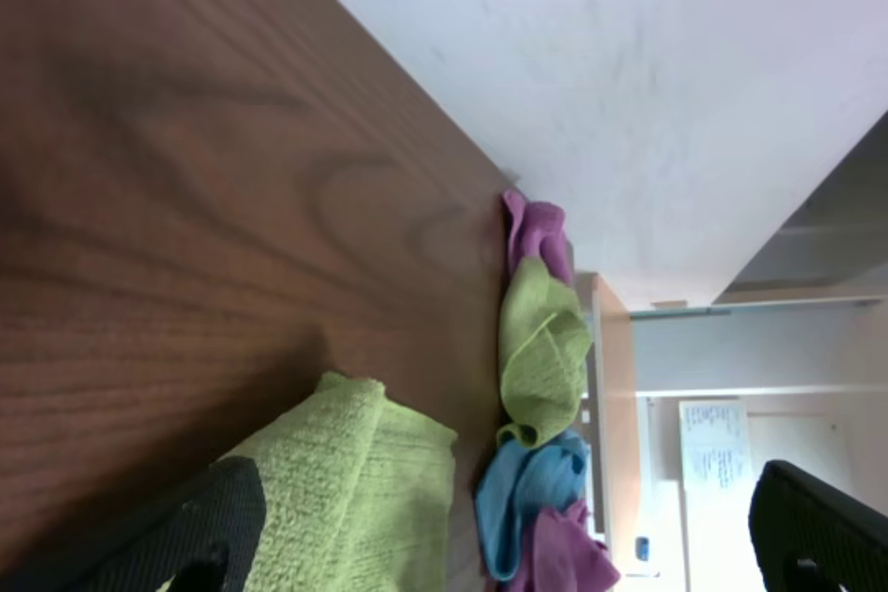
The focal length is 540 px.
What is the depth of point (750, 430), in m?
3.414
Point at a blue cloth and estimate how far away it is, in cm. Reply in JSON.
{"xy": [533, 482], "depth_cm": 50.3}
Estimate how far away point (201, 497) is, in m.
0.078
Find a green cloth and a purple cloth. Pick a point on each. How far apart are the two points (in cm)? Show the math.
Green cloth: at (543, 331), depth ~ 51.6 cm
Purple cloth: at (536, 231), depth ~ 55.4 cm
Offset in the image plane ~ 10.1 cm
Depth offset = 55.4 - 51.6 = 3.8 cm
Total distance = sqrt(offset in the image plane**2 + depth offset**2) = sqrt(10.1**2 + 3.8**2) = 10.8 cm
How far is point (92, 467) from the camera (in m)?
0.137
